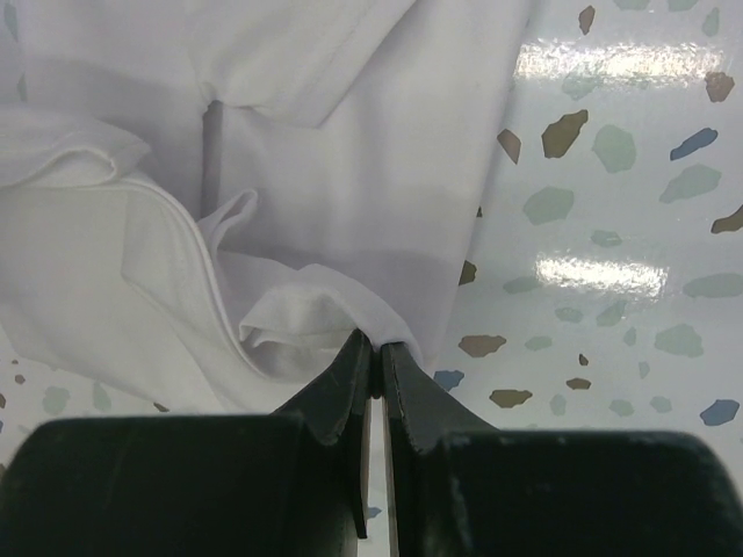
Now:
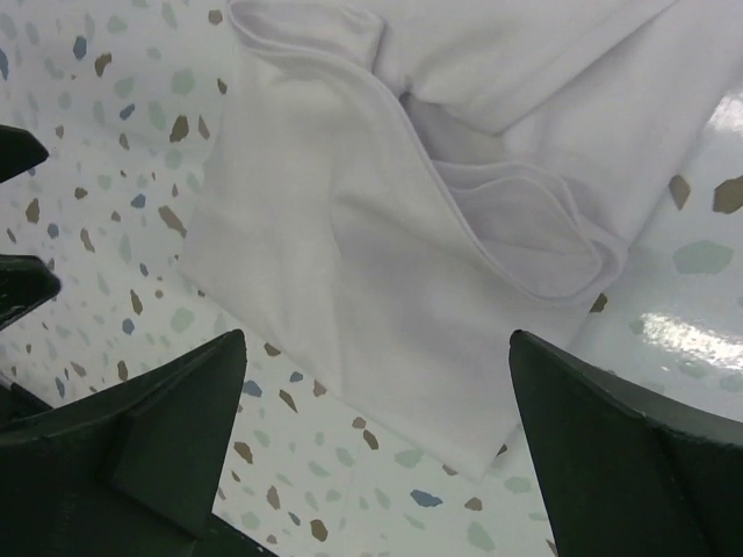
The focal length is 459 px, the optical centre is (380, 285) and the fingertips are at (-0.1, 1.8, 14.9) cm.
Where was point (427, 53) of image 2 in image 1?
[219, 52]
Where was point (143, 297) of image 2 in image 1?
[3, 387]
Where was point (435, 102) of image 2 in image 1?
[246, 105]
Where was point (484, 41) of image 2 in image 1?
[275, 32]
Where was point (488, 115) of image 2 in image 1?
[301, 109]
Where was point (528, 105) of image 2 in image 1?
[339, 89]
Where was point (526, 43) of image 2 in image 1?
[318, 27]
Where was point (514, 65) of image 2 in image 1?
[312, 52]
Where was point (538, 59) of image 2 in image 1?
[334, 41]
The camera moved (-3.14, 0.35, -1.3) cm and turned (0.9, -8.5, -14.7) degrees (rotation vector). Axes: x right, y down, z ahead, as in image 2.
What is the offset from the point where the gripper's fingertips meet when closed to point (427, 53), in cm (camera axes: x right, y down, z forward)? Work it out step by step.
Match in image 1: (219, 52)
Lens distortion: small
Corrected for the turn = (219, 52) rotated by (-0.9, 8.5, 14.7) degrees = (352, 44)
Shift in x = 352 − 427 = -75 px
Pixels from centre = 352 − 380 = -28 px
Depth = (focal length × move right − pixels from centre × move ahead) ÷ shift = (459 × (-3.14) − (-28) × (-1.3)) ÷ (-75) = (-1441.26 − 36.4) ÷ (-75) = -1477.66 ÷ (-75) = 19.7 cm
Right of the camera = (x − centre x) × depth ÷ focal length = (427 − 380) × 19.7 ÷ 459 = 2.0 cm
Down from the camera = (y − centre y) × depth ÷ focal length = (53 − 285) × 19.7 ÷ 459 = -10.0 cm
Offset = (right, down, depth) − fingertips = (2.0, -10.0, 19.7) − (-0.1, 1.8, 14.9) = (2.1, -11.8, 4.8) cm
Between the fingers? no
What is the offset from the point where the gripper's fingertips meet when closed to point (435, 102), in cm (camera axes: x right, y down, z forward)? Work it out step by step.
Match in image 1: (246, 105)
Lens distortion: small
Corrected for the turn = (246, 105) rotated by (-0.9, 8.5, 14.7) degrees = (364, 99)
Shift in x = 364 − 435 = -71 px
Pixels from centre = 364 − 380 = -16 px
Depth = (focal length × move right − pixels from centre × move ahead) ÷ shift = (459 × (-3.14) − (-16) × (-1.3)) ÷ (-71) = (-1441.26 − 20.8) ÷ (-71) = -1462.06 ÷ (-71) = 20.6 cm
Right of the camera = (x − centre x) × depth ÷ focal length = (435 − 380) × 20.6 ÷ 459 = 2.5 cm
Down from the camera = (y − centre y) × depth ÷ focal length = (102 − 285) × 20.6 ÷ 459 = -8.2 cm
Offset = (right, down, depth) − fingertips = (2.5, -8.2, 20.6) − (-0.1, 1.8, 14.9) = (2.6, -10.0, 5.7) cm
Between the fingers? no
